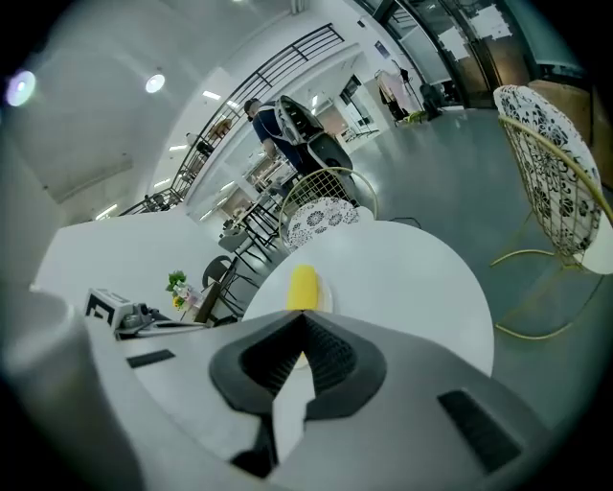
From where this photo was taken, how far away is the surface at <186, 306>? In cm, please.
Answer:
98.8 cm
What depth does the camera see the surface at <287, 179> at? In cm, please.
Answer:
186.0 cm
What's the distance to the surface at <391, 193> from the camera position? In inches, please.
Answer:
60.8 in
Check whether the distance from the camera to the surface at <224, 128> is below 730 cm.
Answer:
Yes
